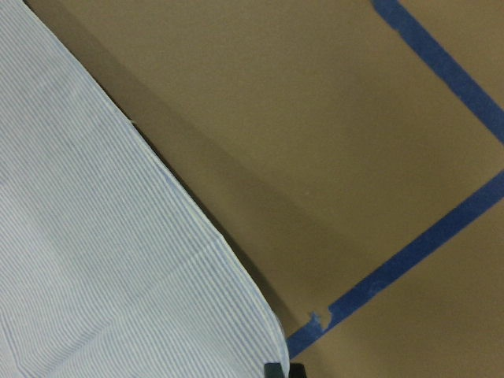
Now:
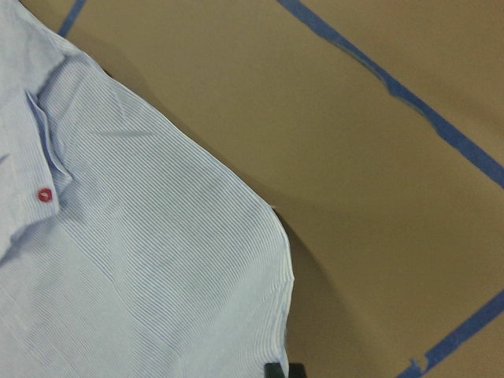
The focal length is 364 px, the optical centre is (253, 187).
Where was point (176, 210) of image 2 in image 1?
[13, 116]
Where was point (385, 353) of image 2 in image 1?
[280, 307]
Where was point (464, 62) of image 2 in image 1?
out of view
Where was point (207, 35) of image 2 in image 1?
out of view
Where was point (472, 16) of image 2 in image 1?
out of view
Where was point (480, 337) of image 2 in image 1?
[398, 283]
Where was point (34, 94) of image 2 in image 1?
out of view
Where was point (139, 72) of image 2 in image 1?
out of view
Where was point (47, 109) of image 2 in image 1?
out of view
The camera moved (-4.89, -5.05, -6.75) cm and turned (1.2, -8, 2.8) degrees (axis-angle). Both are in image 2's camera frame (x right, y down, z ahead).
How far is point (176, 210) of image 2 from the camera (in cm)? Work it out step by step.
Same point in image 1: (13, 116)
Lens distortion: small
Without the rotation = (13, 116) rotated by (-1.2, 8, -2.8) degrees = (78, 139)
Shift in x = 78 - 176 = -98 px
Pixels from centre = 78 - 253 = -175 px
Depth = (focal length * move right - pixels from centre * move ahead) / shift = (364 * (-4.89) - (-175) * (-6.75)) / (-98) = (-1779.96 - 1181.25) / (-98) = -2961.21 / (-98) = 30.2 cm
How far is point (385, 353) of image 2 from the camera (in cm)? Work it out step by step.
Same point in image 1: (280, 307)
Lens distortion: small
Without the rotation = (280, 307) rotated by (-1.2, 8, -2.8) degrees = (339, 315)
Shift in x = 339 - 385 = -46 px
Pixels from centre = 339 - 253 = 86 px
Depth = (focal length * move right - pixels from centre * move ahead) / shift = (364 * (-4.89) - 86 * (-6.75)) / (-46) = (-1779.96 - (-580.5)) / (-46) = -1199.46 / (-46) = 26.1 cm
